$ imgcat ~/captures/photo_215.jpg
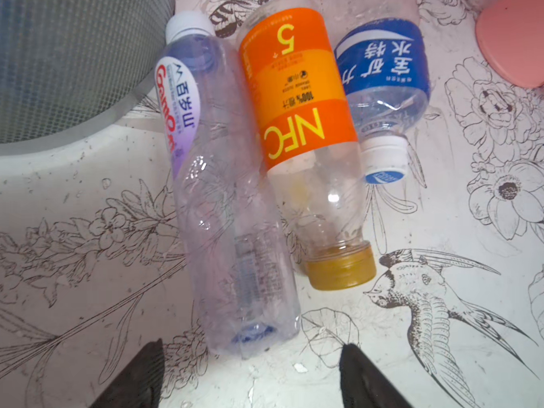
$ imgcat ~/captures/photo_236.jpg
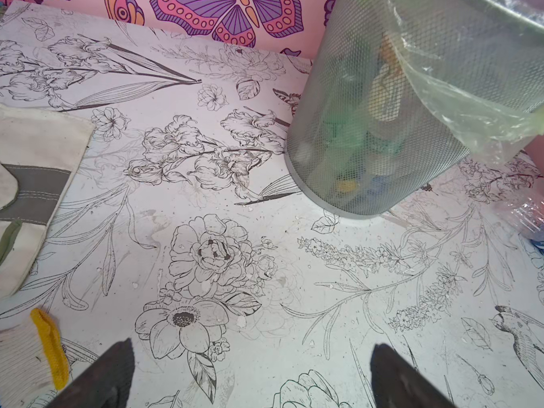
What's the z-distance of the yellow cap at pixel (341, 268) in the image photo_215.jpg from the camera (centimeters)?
Roughly 15.2 centimeters from the viewpoint.
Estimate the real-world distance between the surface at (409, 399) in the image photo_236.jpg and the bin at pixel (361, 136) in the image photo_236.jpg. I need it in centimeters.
About 27.5 centimeters.
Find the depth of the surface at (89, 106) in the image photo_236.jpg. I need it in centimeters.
About 39.6 centimeters.
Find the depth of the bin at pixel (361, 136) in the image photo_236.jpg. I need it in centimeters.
Somewhere near 31.6 centimeters.
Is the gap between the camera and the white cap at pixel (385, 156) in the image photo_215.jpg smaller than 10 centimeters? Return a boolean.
False
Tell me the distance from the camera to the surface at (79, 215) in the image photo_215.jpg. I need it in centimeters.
About 15.5 centimeters from the camera.
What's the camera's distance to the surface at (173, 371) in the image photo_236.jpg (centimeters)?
Around 27.1 centimeters.
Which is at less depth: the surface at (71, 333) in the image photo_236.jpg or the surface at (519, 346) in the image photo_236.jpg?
The surface at (71, 333) in the image photo_236.jpg.
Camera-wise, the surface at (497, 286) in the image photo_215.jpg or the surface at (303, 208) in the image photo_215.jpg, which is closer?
The surface at (303, 208) in the image photo_215.jpg is the nearer one.
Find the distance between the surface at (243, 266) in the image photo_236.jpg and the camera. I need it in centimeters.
The camera is 34.7 centimeters from the surface at (243, 266) in the image photo_236.jpg.
